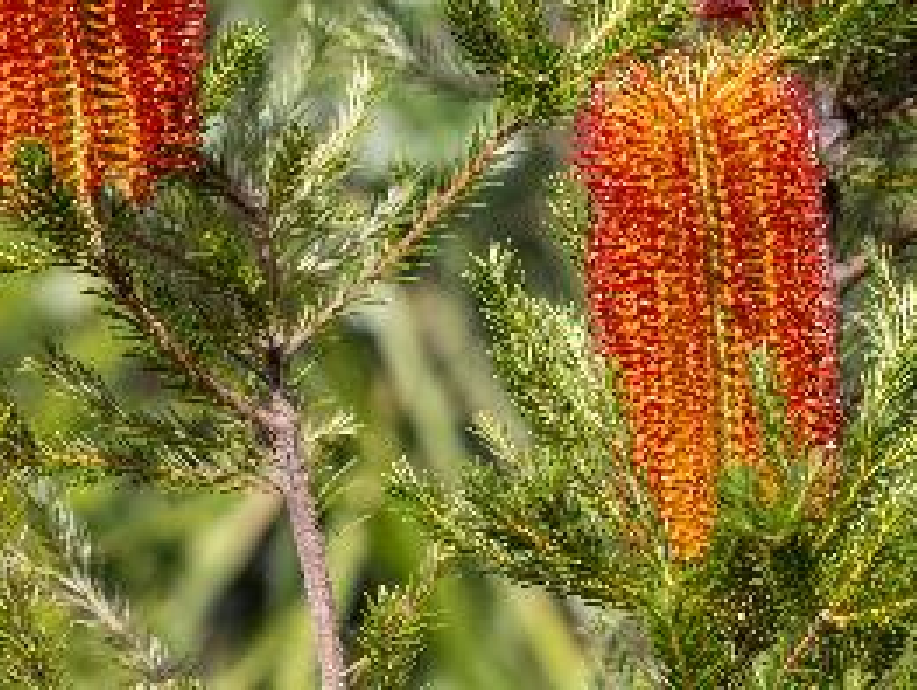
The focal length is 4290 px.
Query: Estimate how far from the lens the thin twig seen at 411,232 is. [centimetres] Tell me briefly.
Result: Depth: 113.6 cm.
